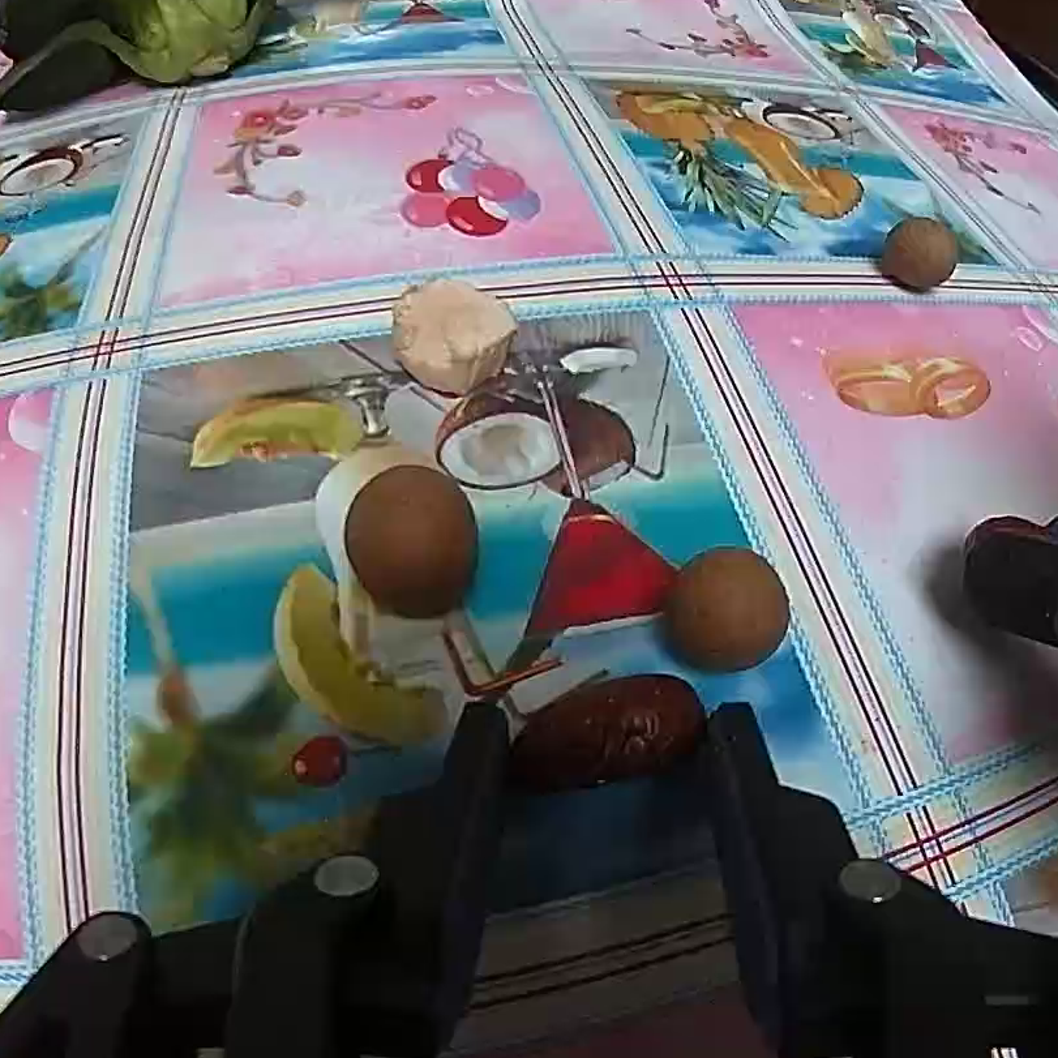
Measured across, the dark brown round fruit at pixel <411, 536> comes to 0.022m.
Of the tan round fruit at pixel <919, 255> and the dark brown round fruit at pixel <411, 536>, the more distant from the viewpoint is the tan round fruit.
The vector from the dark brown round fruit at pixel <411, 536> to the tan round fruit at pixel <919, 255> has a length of 0.168m.
